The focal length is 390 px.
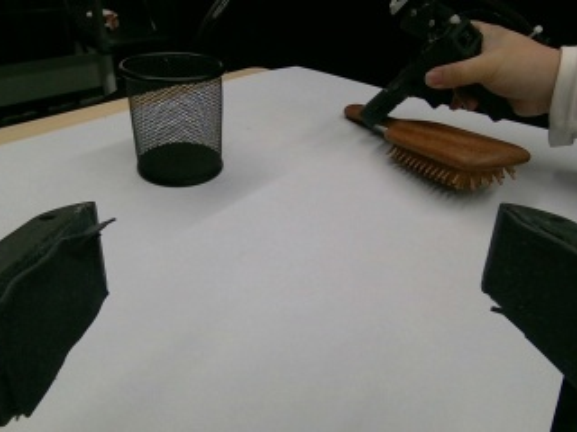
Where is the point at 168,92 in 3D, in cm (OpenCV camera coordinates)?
(-9.5, -9.7, 30.3)

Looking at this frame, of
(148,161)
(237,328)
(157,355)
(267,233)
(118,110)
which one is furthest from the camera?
(118,110)

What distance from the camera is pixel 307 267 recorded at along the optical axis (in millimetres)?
280

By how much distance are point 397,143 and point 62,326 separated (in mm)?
382

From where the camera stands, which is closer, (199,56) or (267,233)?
(267,233)

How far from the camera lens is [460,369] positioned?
22.2 cm

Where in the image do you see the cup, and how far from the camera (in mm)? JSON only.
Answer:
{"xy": [175, 116], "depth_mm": 317}

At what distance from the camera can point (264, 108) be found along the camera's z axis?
0.537 meters

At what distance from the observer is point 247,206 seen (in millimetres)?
338

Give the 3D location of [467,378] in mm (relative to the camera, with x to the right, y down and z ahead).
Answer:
(98, 89, 218)

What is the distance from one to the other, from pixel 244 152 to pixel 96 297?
34.7 centimetres

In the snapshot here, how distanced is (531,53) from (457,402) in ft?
1.093

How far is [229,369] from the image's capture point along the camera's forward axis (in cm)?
20.8

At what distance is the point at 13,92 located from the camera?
148.1cm

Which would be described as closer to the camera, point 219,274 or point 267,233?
point 219,274

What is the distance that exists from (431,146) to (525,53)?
12.2cm

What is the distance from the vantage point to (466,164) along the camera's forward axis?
1.191 ft

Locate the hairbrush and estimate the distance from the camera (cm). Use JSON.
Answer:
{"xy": [451, 150], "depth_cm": 37.5}

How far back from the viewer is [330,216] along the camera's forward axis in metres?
0.336
